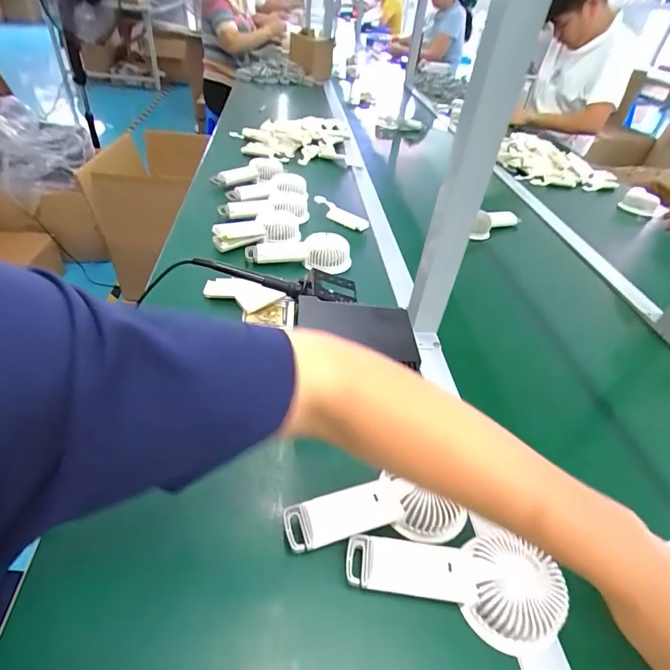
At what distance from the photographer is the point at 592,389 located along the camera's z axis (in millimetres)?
755

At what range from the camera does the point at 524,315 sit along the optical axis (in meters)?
0.75

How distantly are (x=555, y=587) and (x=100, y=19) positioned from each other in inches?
114.97

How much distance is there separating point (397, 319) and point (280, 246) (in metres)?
0.32

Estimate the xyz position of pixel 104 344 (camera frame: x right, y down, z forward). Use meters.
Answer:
(-0.115, 0.005, 0.203)

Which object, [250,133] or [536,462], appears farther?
[250,133]

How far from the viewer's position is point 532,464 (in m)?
0.28

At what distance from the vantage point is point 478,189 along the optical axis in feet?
1.87

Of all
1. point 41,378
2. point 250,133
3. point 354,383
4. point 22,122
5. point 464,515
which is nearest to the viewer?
point 41,378

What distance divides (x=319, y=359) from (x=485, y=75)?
38.2cm

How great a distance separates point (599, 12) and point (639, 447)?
6.048 feet

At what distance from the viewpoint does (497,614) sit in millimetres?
325

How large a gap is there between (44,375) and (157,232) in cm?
98.2

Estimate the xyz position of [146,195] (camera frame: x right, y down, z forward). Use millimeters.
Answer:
(-479, -354, 1037)

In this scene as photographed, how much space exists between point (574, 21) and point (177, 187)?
1701 mm

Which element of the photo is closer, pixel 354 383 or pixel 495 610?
pixel 354 383

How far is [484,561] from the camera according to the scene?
34.5cm

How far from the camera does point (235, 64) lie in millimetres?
1905

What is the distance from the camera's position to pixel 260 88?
1561 millimetres

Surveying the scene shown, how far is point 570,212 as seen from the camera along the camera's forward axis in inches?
46.67

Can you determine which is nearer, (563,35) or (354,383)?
(354,383)

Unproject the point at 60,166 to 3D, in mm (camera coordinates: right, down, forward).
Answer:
(-1041, -639, 1547)

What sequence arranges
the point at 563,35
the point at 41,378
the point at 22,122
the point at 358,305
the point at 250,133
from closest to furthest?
the point at 41,378
the point at 358,305
the point at 250,133
the point at 22,122
the point at 563,35
